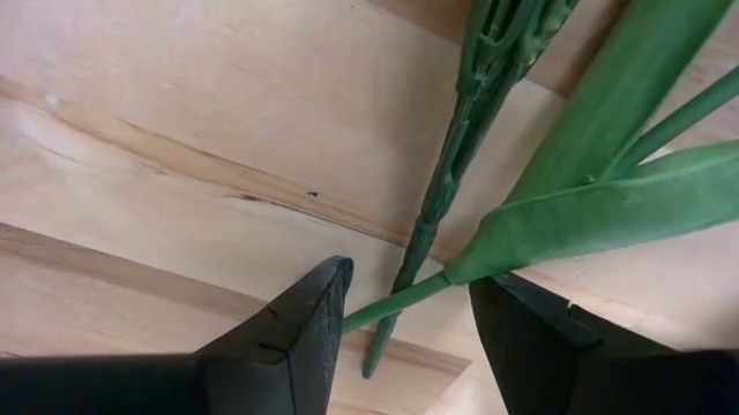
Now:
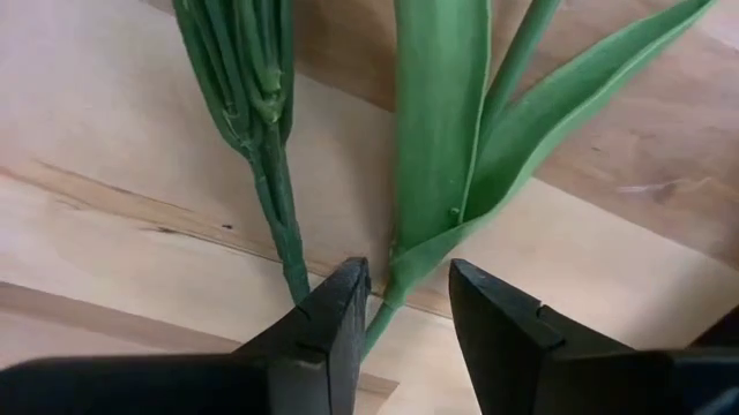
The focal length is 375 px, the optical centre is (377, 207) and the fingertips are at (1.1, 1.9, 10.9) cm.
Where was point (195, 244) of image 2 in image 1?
[276, 212]
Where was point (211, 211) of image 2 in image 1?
[299, 174]
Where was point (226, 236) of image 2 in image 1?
[311, 204]
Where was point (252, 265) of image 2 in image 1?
[334, 235]
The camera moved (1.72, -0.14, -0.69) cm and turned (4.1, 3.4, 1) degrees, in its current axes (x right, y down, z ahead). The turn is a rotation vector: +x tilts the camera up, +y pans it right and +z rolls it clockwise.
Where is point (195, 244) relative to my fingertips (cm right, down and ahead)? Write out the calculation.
Match in image 1: (276, 212)
Lens distortion: small
Corrected for the turn = (276, 212) rotated by (-4.1, -3.4, -1) degrees = (252, 241)
Shift in x = 252 − 195 = 57 px
Pixels from centre = 252 − 377 = -125 px
Depth = (focal length × move right − pixels from centre × move ahead) / shift = (375 × 1.72 − (-125) × (-0.69)) / 57 = (645 − 86.25) / 57 = 558.75 / 57 = 9.8 cm
Right of the camera = (x − centre x) × depth / focal length = (195 − 377) × 9.8 / 375 = -4.8 cm
Down from the camera = (y − centre y) × depth / focal length = (244 − 207) × 9.8 / 375 = 1.0 cm
From the fingertips = (right, down, depth) − fingertips = (-4.8, 1.0, 9.8) − (1.1, 1.9, 10.9) = (-5.9, -0.9, -1.1) cm
Is that point where the fingertips would close? no
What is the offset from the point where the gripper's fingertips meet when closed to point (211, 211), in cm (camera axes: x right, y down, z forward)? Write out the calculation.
Match in image 1: (299, 174)
Lens distortion: small
Corrected for the turn = (299, 174) rotated by (-4.1, -3.4, -1) degrees = (275, 202)
Shift in x = 275 − 211 = 64 px
Pixels from centre = 275 − 377 = -102 px
Depth = (focal length × move right − pixels from centre × move ahead) / shift = (375 × 1.72 − (-102) × (-0.69)) / 64 = (645 − 70.38) / 64 = 574.62 / 64 = 9.0 cm
Right of the camera = (x − centre x) × depth / focal length = (211 − 377) × 9.0 / 375 = -4.0 cm
Down from the camera = (y − centre y) × depth / focal length = (211 − 207) × 9.0 / 375 = 0.1 cm
From the fingertips = (right, down, depth) − fingertips = (-4.0, 0.1, 9.0) − (1.1, 1.9, 10.9) = (-5.1, -1.8, -1.9) cm
Is that point where the fingertips would close? no
